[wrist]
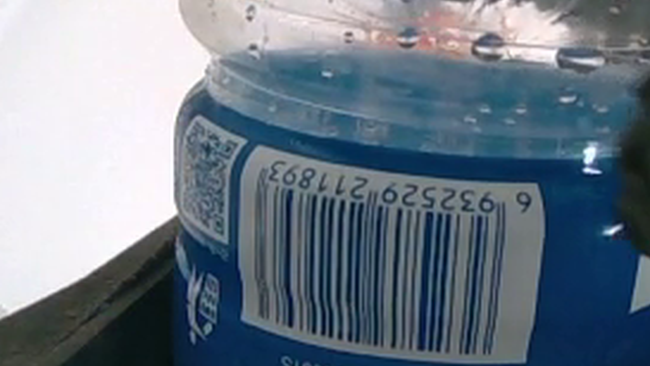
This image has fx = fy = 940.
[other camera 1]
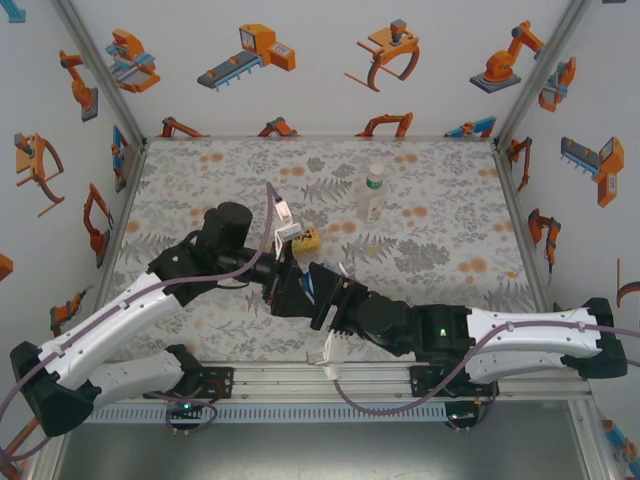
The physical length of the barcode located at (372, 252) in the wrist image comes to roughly 2.8 cm.
